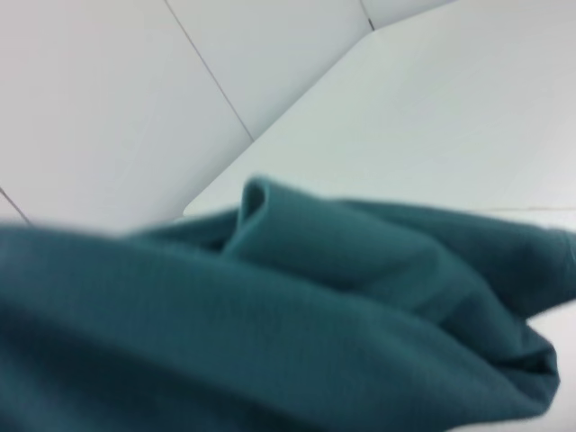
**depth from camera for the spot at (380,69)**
The depth is 91.7cm.

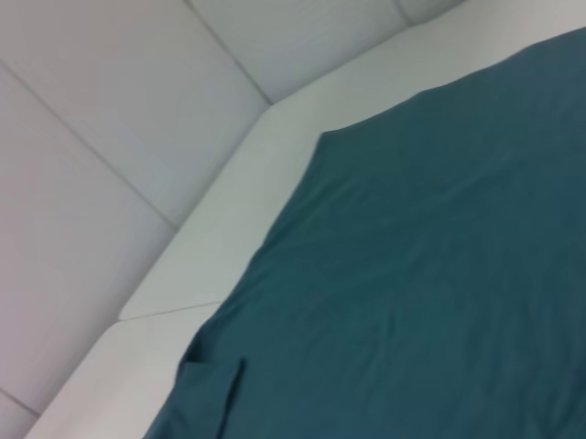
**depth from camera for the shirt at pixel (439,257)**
The depth is 46.3cm.

